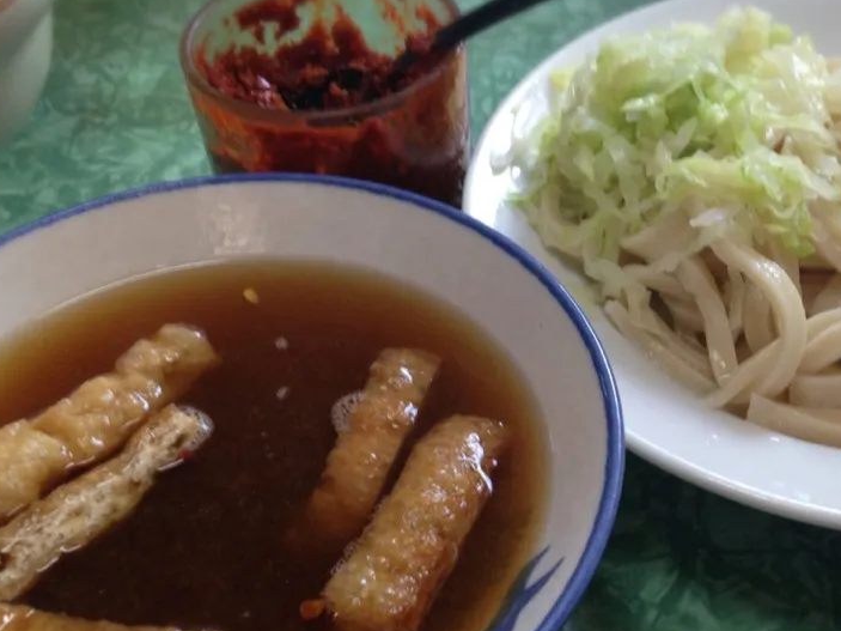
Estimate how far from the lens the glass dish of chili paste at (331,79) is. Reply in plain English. The camera sees the glass dish of chili paste at (331,79) at a depth of 41.9 cm.
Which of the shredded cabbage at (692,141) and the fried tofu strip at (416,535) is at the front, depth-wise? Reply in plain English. Of the two, the shredded cabbage at (692,141) and the fried tofu strip at (416,535), the one nearest the camera is the fried tofu strip.
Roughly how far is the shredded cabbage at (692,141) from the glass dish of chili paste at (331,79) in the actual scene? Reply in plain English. distance from the shredded cabbage at (692,141) to the glass dish of chili paste at (331,79) is roughly 9.6 cm
